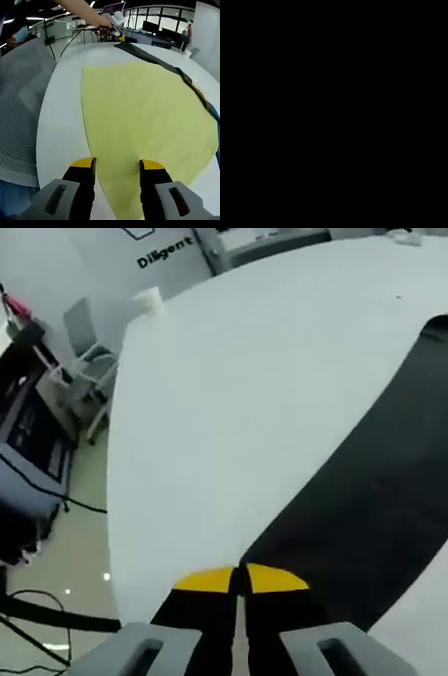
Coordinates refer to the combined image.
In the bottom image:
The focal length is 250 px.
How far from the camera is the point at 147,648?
5.1 cm

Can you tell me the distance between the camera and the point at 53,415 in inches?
66.29

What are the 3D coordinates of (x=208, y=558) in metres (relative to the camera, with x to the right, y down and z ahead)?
(-0.012, 0.078, 0.171)

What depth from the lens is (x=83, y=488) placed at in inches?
62.16

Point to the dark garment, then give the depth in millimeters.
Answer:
(403, 467), 137 millimeters

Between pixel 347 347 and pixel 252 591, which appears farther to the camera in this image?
pixel 347 347

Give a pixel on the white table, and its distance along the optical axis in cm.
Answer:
(262, 370), 26.9 cm

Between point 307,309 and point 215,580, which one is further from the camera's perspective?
point 307,309

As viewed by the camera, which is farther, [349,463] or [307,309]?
[307,309]

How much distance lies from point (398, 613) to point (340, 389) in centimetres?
19.3

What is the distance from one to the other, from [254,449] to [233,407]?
0.062 metres

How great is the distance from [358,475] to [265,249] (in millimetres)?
2546

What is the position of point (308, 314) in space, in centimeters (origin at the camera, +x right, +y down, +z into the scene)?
(12.0, -20.3, 31.2)

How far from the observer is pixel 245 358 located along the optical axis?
0.979ft

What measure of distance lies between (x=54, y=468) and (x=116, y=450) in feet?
5.756

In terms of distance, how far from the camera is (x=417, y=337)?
0.681 ft

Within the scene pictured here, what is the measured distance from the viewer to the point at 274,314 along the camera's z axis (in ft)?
1.138

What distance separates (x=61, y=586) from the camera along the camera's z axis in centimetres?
116.4

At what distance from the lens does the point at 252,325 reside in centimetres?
35.0
